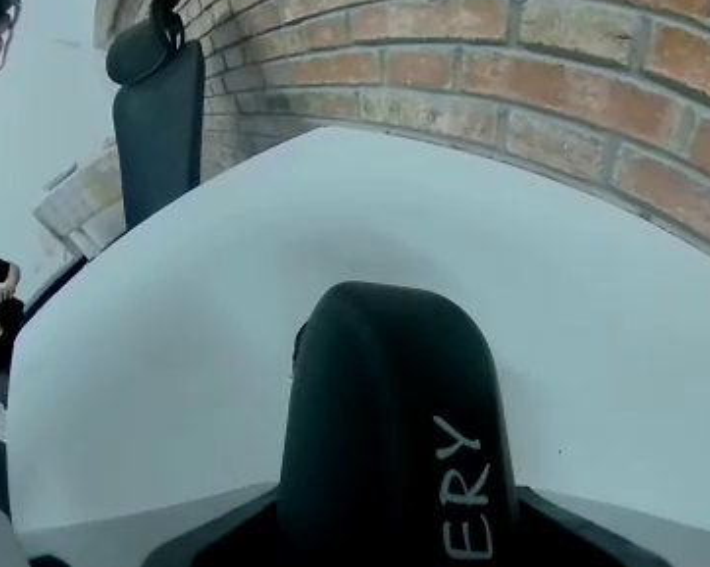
1. The spot at pixel (410, 354) — depth?
10.0 cm
2. What is the direct line distance between the spot at pixel (624, 138) and the spot at pixel (410, 354)?
30.8 cm
3. what depth is the spot at pixel (289, 303) at
22.1 cm
4. Tell me the distance from the viewpoint to the spot at pixel (624, 138).
20.8 cm
5. Check whether the spot at pixel (593, 428) lies at a greater depth than the spot at pixel (204, 261).
No
6. Checking: how far is the spot at pixel (269, 348) from my camera right now?
19.4 cm
